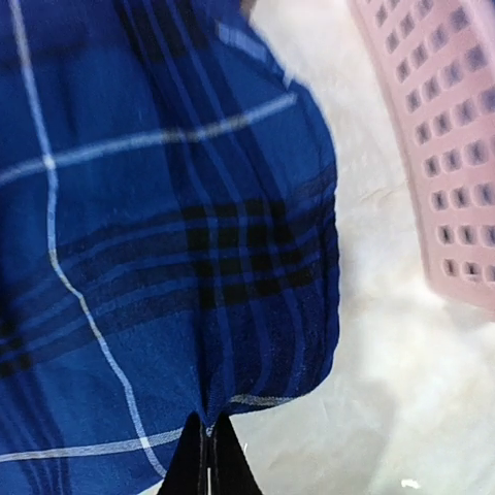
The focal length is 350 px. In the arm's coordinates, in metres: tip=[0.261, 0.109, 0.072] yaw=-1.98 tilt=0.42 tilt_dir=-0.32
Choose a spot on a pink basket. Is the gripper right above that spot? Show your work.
Pink basket: at (446, 61)
Where the gripper would land: (211, 373)
Error right in the picture: about 0.088 m
Error up in the picture: about 0.117 m
Picture right, in the arm's axes = (cos(yaw), sin(yaw)) = (cos(-1.98), sin(-1.98)) = (-0.398, -0.917)
Picture up, in the arm's axes = (-sin(yaw), cos(yaw)) = (0.917, -0.398)
Move = error right * picture right + error up * picture up = 0.088 * (-0.398, -0.917) + 0.117 * (0.917, -0.398) = (0.072, -0.127) m
Goal = tip + move = (0.261, 0.109) + (0.072, -0.127) = (0.333, -0.018) m
Length of the move = sqrt(0.072^2 + (-0.127)^2) = 0.146 m
Lined up (within 0.02 m)? 0.146 >= 0.02, so no
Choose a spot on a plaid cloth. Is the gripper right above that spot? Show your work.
Plaid cloth: at (104, 236)
Where the gripper would land: (211, 373)
Error right in the picture: about -0.043 m
Error up in the picture: about 0.057 m
Picture right, in the arm's axes = (cos(yaw), sin(yaw)) = (cos(-1.98), sin(-1.98)) = (-0.398, -0.917)
Picture up, in the arm's axes = (-sin(yaw), cos(yaw)) = (0.917, -0.398)
Move = error right * picture right + error up * picture up = -0.043 * (-0.398, -0.917) + 0.057 * (0.917, -0.398) = (0.069, 0.017) m
Goal = tip + move = (0.261, 0.109) + (0.069, 0.017) = (0.330, 0.126) m
Length of the move = sqrt(0.069^2 + 0.017^2) = 0.071 m
Lined up (within 0.02 m)? 0.071 >= 0.02, so no
